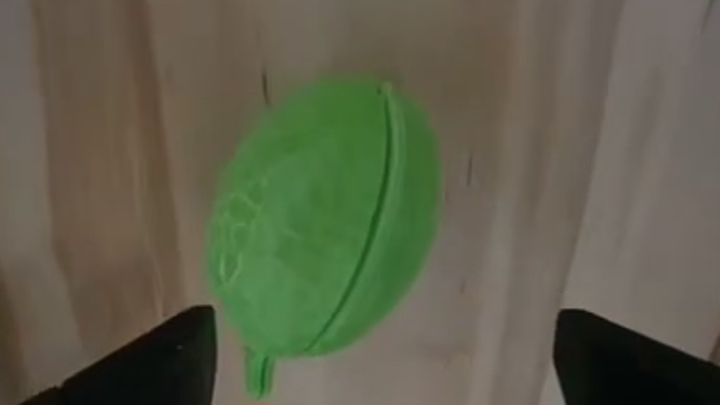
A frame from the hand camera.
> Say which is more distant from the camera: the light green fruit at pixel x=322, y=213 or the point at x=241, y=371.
The point at x=241, y=371
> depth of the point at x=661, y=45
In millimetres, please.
~157 millimetres
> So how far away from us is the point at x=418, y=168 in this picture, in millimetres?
~131 millimetres
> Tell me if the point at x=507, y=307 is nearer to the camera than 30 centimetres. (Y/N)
Y
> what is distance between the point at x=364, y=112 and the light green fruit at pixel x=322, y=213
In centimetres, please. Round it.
~2 centimetres
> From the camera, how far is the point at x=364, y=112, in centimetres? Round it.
~13 centimetres
